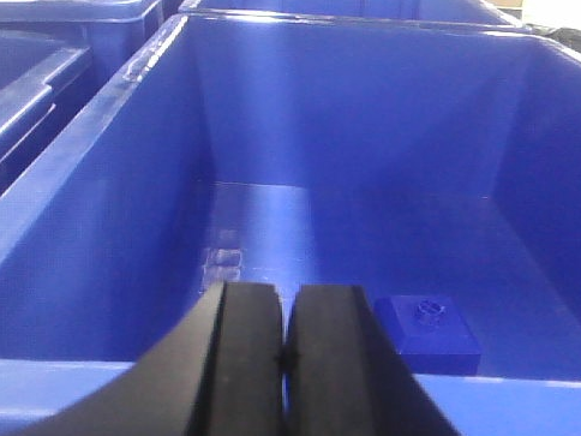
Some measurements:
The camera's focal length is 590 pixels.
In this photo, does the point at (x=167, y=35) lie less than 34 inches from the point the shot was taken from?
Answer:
yep
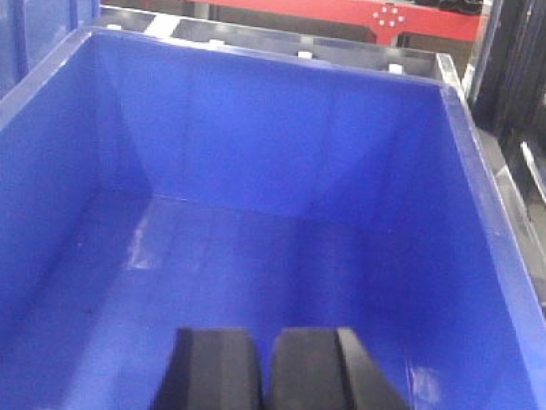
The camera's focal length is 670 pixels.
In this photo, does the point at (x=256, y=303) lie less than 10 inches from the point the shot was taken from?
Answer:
nope
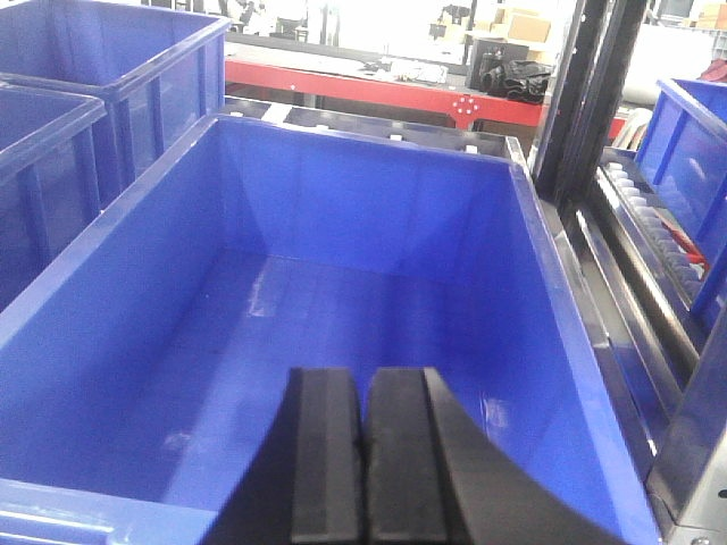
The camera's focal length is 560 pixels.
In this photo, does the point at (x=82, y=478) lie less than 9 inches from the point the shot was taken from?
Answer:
nope
